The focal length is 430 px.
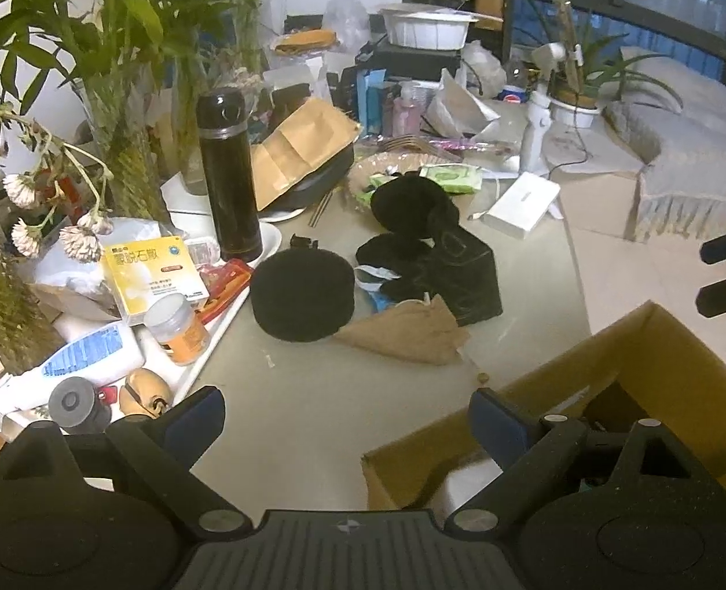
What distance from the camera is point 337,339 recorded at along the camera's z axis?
0.491 m

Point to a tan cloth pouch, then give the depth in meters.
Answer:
(409,334), 0.467 meters

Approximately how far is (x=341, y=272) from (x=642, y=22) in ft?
7.329

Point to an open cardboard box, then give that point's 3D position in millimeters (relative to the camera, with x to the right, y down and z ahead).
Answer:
(658,372), at (243, 63, 287)

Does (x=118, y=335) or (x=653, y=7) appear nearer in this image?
(x=118, y=335)

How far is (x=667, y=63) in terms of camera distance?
54.87 inches

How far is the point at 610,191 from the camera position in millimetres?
1328

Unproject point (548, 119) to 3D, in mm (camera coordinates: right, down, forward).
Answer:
(333, -311, 671)

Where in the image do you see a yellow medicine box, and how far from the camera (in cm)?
[154, 279], 46.1 cm

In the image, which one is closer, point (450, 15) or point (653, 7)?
point (450, 15)

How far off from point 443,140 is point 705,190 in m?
1.143

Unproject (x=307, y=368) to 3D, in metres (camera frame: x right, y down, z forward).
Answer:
(-0.060, 0.079, 0.458)

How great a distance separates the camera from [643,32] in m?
1.559

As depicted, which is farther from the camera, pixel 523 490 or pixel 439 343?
pixel 439 343

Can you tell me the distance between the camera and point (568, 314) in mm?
528

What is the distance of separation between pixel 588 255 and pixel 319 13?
1320mm

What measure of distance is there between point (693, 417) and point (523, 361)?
227 millimetres

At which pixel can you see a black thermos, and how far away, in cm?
[228, 175], 50.9 cm

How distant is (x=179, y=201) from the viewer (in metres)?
0.713

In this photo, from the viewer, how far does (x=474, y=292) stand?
0.508 meters

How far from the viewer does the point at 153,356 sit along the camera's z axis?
449 millimetres

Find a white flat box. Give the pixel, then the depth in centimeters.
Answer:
[522, 204], 67.5 centimeters
